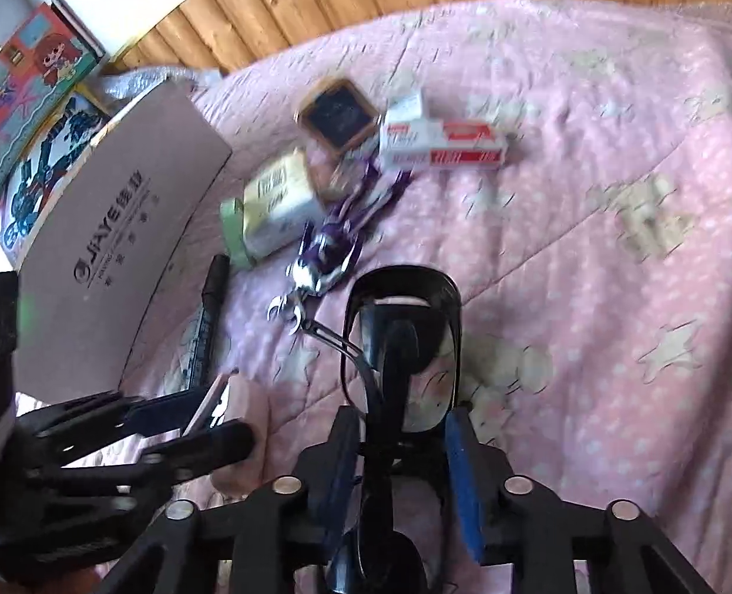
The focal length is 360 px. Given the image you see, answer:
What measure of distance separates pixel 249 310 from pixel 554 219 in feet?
0.591

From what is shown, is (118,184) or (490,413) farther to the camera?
(118,184)

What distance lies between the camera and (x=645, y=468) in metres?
0.077

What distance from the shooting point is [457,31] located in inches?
12.70

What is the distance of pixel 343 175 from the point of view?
0.241 metres

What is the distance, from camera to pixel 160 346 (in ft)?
0.794

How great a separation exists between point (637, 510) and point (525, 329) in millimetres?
94

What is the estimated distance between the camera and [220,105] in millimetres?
489

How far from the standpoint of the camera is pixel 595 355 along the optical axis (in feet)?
0.399

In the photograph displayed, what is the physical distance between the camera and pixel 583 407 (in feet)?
0.376

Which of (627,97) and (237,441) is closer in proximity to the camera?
(237,441)

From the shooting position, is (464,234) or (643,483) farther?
(464,234)

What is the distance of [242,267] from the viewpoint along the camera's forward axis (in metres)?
0.223

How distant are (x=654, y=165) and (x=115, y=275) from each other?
15.17 inches

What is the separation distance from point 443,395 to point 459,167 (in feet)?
0.443

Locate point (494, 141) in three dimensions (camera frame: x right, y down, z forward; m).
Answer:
(0.070, -0.090, 0.183)

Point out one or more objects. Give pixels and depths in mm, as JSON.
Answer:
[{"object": "sunglasses", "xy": [402, 395], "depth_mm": 127}, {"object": "stapler", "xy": [225, 401], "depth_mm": 163}]

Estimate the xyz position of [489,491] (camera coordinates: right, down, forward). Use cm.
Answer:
(2.8, 4.5, 7.2)
